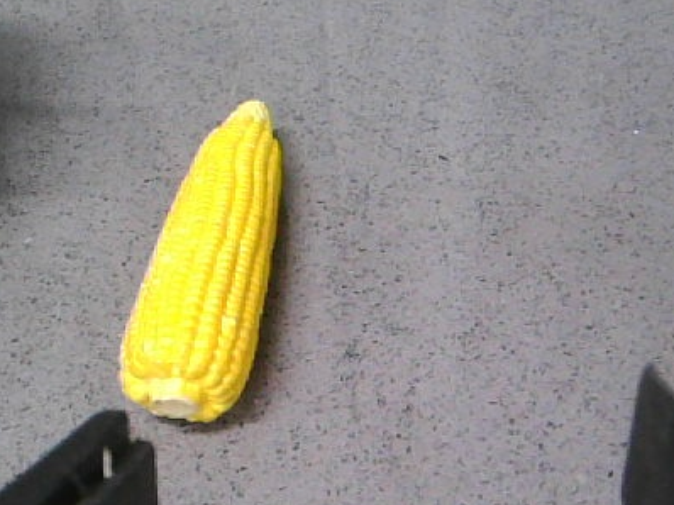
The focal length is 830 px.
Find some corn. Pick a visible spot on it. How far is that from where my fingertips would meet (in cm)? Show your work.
Where the fingertips would meet: pixel (390, 465), depth: about 11.7 cm
Corn: pixel (192, 331), depth: about 31.4 cm
Ahead = object depth - fingertip depth = 31.4 - 11.7 = 19.7 cm
Right of the fingertips: about -6.9 cm
Down from the fingertips: about 0.4 cm
Distance = sqrt(ahead^2 + right^2 + down^2) = sqrt(19.7^2 + (-6.9)^2 + 0.4^2) = 20.9 cm
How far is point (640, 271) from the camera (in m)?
0.390
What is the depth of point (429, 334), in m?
0.367
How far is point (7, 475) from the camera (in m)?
0.325
